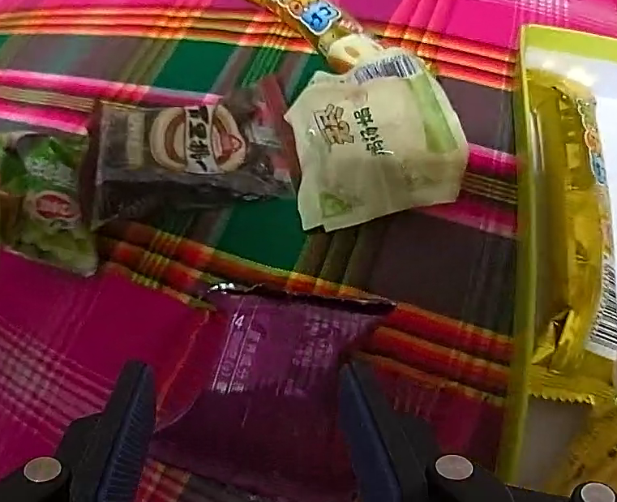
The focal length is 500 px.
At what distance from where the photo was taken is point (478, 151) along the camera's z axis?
19.3cm

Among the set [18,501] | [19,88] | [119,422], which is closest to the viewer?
[18,501]

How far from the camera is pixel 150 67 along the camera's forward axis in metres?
0.248

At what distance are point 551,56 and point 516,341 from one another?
11.9 centimetres

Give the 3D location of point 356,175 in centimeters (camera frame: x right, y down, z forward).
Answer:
(1.7, -2.6, 17.2)

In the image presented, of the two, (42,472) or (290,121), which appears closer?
(42,472)

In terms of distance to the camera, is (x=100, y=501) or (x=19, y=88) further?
(x=19, y=88)

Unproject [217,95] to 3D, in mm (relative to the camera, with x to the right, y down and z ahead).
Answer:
(-43, -75, 229)

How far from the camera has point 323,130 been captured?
0.182 metres

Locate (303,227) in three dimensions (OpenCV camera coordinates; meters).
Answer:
(-0.002, -0.008, 0.177)

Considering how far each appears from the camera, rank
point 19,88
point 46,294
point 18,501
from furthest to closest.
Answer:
point 19,88
point 46,294
point 18,501

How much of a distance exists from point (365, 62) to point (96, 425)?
0.170 meters

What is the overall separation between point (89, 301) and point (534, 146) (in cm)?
18.2

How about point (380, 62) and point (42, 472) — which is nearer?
point (42, 472)

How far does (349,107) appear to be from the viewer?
0.182m

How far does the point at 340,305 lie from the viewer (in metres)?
0.146

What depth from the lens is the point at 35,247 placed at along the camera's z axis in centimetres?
17.6

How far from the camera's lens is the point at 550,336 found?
134mm

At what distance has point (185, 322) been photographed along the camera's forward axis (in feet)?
0.574

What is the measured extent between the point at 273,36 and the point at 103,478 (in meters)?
0.229

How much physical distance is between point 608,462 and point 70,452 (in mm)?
123

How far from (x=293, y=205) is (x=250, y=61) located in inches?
3.66

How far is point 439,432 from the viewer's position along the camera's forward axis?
14.6cm
